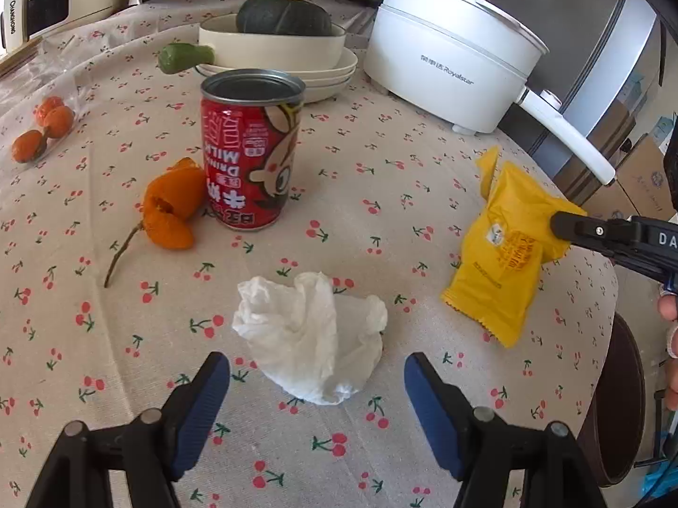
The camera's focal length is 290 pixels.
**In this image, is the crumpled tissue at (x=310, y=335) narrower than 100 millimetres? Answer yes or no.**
Yes

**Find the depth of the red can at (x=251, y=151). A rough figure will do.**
121 millimetres

